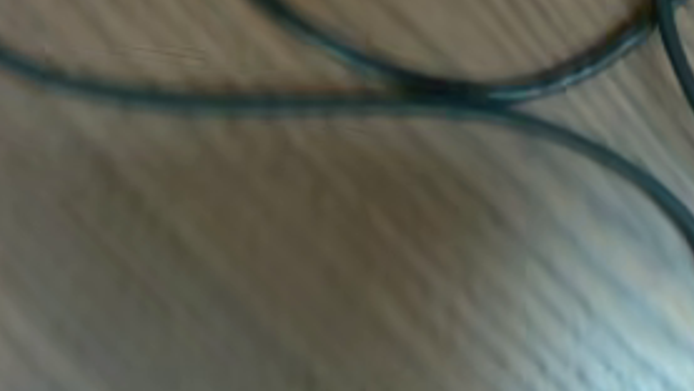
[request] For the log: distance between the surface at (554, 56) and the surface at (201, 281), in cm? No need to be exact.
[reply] 10 cm.
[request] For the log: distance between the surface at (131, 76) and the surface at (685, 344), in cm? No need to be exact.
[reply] 15 cm.
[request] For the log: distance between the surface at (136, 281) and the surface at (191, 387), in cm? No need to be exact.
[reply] 3 cm.
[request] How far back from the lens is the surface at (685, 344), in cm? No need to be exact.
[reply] 19 cm.
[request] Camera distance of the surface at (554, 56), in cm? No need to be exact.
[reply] 20 cm.
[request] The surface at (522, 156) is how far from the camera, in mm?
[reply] 195 mm.
